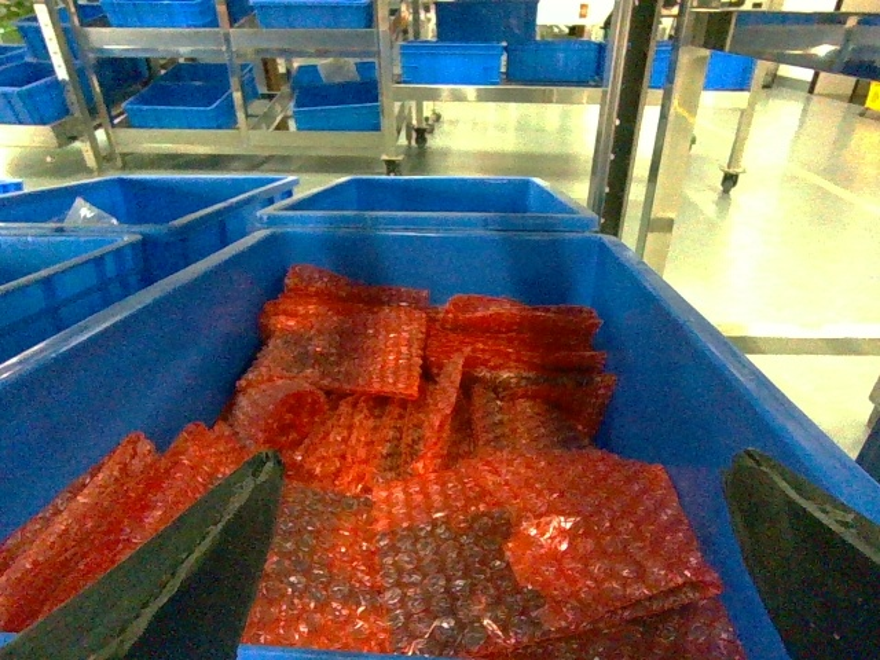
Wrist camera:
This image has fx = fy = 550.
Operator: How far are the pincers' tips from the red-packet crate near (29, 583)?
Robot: approximately 21.9 cm
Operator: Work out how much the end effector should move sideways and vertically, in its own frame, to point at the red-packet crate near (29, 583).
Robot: 17.4 cm left; 11.9 cm down
